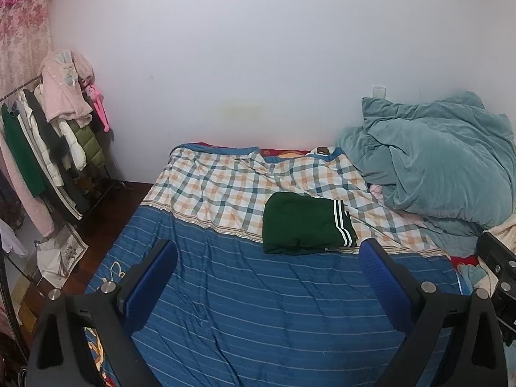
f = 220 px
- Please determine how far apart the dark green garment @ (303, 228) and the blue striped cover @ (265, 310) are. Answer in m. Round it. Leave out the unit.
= 0.35
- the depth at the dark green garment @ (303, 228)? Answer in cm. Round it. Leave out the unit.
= 86
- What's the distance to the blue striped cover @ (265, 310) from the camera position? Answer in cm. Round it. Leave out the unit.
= 65
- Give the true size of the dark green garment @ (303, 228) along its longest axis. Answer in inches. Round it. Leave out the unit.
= 15
